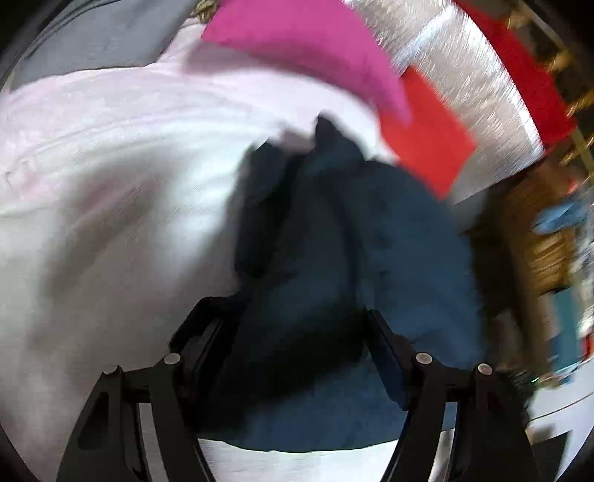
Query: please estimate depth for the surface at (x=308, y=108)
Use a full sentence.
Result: Judging by eye, the surface at (x=308, y=108) is 29.9 cm from the camera.
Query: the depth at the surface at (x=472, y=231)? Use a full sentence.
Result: The z-distance from the camera to the surface at (x=472, y=231) is 91.7 cm.
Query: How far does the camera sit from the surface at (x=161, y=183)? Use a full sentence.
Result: Measured from the camera, the surface at (x=161, y=183) is 14.5 cm away.
